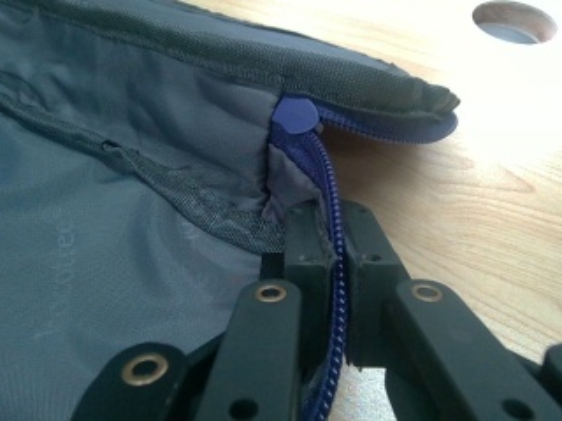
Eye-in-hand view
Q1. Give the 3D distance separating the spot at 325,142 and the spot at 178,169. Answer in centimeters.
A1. About 7.3 centimeters.

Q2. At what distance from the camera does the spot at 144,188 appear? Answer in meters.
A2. The depth is 0.134 meters.

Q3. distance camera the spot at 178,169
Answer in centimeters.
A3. 13.4 centimeters.

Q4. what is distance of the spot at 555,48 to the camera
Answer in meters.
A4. Approximately 0.214 meters.

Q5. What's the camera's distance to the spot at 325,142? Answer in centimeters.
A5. The depth is 17.7 centimeters.

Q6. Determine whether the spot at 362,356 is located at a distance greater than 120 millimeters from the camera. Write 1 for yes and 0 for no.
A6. 0

